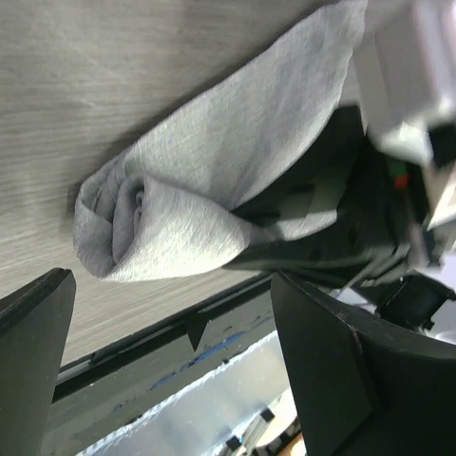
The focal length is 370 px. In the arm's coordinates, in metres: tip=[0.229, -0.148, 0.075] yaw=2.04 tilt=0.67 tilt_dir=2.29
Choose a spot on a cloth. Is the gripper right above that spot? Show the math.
Cloth: at (155, 218)
Where the gripper would land: (98, 202)
Offset right in the picture ≈ 0.015 m
Offset up in the picture ≈ -0.001 m
Picture right, in the arm's axes = (cos(yaw), sin(yaw)) = (cos(2.04), sin(2.04)) = (-0.452, 0.892)
Picture up, in the arm's axes = (-sin(yaw), cos(yaw)) = (-0.892, -0.452)
Move = offset right × picture right + offset up × picture up = 0.015 × (-0.452, 0.892) + (-0.001) × (-0.892, -0.452) = (-0.006, 0.014) m
Goal = tip + move = (0.229, -0.148) + (-0.006, 0.014) = (0.223, -0.134) m
Length of the move = √((-0.006)² + 0.014²) = 0.015 m
Lined up (within 0.02 m)? 0.015 < 0.02, so yes
